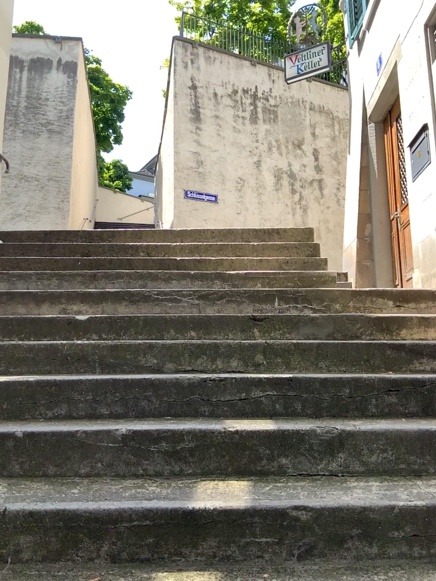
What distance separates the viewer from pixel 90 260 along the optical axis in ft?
12.1

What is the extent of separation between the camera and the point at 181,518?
148 cm

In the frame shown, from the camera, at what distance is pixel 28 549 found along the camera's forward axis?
1428 millimetres

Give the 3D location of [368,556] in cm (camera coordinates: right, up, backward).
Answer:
(42, -74, -144)

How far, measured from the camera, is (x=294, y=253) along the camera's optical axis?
3798mm

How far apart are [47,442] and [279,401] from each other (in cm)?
91

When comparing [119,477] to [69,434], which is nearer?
[119,477]

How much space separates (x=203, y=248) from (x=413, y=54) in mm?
2724

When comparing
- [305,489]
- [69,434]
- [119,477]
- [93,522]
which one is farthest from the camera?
[69,434]

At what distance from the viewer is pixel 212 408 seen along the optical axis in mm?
2083

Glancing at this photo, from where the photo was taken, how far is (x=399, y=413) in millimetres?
2049

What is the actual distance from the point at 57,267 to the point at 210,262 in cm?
106

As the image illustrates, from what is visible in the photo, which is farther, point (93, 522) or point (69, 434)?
point (69, 434)

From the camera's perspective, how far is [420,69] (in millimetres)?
4451

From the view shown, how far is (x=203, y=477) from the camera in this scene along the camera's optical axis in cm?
171

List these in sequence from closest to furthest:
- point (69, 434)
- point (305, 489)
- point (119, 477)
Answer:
point (305, 489)
point (119, 477)
point (69, 434)

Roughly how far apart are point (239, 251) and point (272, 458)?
2.23 meters

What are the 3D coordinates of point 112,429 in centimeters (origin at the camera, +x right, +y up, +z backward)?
(-38, -50, -185)

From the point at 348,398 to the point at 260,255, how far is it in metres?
1.76

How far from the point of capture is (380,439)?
6.09ft

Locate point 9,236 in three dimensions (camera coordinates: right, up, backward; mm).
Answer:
(-1730, 449, -4219)

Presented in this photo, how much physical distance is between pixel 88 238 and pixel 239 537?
10.3 feet
